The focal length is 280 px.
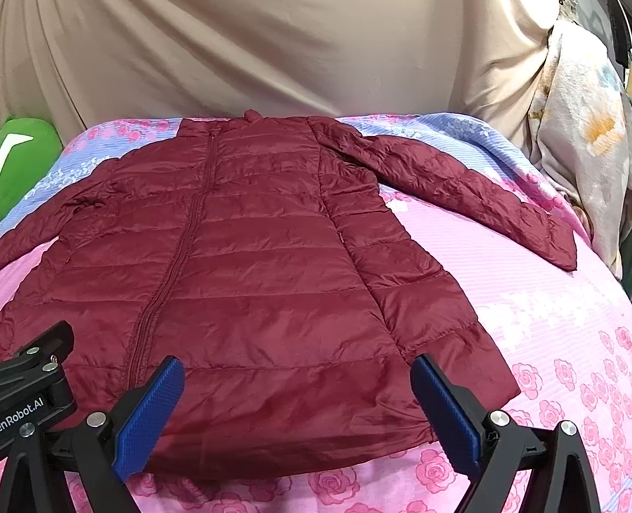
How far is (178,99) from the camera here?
449 millimetres

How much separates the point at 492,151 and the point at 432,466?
1.855 feet

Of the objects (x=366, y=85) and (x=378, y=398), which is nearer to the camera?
(x=378, y=398)

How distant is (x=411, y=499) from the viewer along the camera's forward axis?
115 millimetres

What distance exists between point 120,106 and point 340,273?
60.4cm

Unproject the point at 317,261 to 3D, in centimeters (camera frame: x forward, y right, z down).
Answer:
(24.7, 0.1, 0.4)

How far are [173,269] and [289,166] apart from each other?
0.683ft

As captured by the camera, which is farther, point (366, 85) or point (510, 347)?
point (366, 85)

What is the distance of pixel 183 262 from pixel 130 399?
193mm

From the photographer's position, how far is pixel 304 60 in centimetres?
42.5

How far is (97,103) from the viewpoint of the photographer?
1.444ft

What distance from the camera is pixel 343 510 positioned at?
112mm

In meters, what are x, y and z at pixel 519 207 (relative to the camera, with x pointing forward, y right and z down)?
(0.362, 0.324, -0.083)

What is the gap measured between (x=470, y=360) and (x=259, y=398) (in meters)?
0.142

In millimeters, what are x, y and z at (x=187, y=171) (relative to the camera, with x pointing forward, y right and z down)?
(359, -180, -123)

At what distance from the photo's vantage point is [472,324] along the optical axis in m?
0.189

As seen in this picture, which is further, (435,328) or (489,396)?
(435,328)

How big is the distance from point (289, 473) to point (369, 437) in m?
0.046

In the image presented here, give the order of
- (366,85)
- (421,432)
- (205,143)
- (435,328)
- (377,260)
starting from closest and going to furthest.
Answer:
1. (421,432)
2. (435,328)
3. (377,260)
4. (205,143)
5. (366,85)

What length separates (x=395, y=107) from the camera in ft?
1.745

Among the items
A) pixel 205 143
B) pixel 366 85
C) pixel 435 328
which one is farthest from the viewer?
pixel 366 85

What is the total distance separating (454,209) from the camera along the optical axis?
0.359 metres

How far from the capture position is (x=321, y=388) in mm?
150
